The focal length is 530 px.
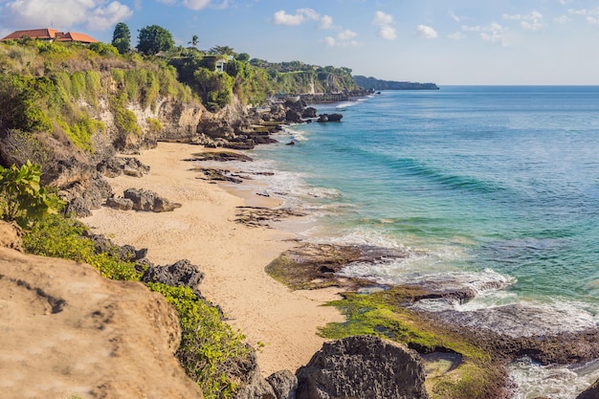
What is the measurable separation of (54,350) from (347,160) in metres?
50.1

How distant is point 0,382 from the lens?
26.1ft

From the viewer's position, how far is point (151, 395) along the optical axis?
8258mm

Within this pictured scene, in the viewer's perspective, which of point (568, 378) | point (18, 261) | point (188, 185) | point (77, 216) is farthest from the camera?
point (188, 185)

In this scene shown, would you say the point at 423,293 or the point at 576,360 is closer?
the point at 576,360

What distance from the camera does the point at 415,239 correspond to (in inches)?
1155

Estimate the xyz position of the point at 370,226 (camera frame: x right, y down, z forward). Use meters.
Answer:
(4.35, 1.63, 32.03)

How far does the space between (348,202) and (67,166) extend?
18.8 metres

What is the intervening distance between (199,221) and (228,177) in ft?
45.7

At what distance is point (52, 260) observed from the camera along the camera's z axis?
1205cm

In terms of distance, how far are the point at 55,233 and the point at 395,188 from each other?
102ft

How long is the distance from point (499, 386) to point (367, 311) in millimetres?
5891

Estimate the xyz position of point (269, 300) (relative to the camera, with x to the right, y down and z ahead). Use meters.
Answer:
(-1.23, 4.15, 21.48)

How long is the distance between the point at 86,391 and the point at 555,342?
16.1 metres

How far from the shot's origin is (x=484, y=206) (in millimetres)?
37281

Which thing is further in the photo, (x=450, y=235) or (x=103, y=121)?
(x=103, y=121)

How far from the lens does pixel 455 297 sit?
71.9 ft

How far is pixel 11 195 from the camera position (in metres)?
17.0

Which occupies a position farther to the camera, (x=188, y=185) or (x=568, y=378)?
(x=188, y=185)

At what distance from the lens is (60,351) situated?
351 inches

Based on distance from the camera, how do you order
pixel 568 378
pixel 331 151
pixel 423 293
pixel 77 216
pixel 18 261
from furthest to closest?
pixel 331 151 → pixel 77 216 → pixel 423 293 → pixel 568 378 → pixel 18 261

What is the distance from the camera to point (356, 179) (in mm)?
46969

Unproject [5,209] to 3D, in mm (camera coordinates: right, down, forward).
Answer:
(-9960, 324, 17781)
